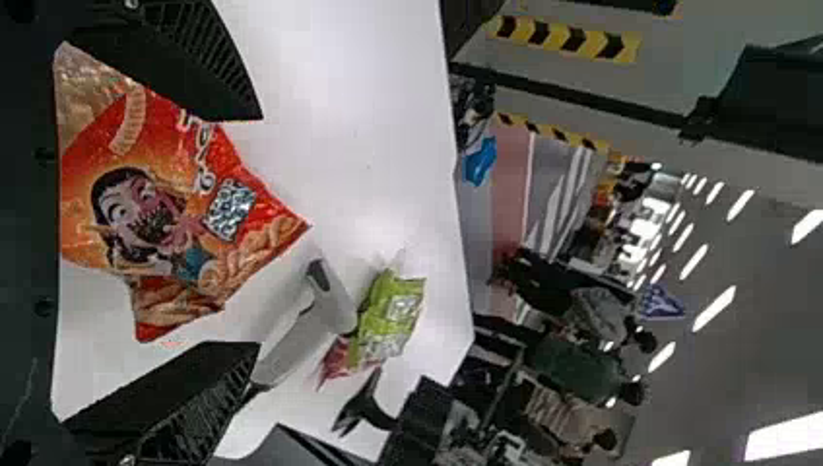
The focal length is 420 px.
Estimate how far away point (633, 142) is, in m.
2.393
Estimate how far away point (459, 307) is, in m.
1.389
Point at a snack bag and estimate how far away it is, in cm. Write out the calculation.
Location: (389, 307)
Endpoints: (350, 374), (411, 280)
Span in the image = √((411 − 350)² + (374 − 280)²) = 112 px
Real span ≈ 18.4 cm
Distance from the camera = focal length × real span / span in the image = 420 × 18.4 / 112 = 69.0 cm
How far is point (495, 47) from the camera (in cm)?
247.5
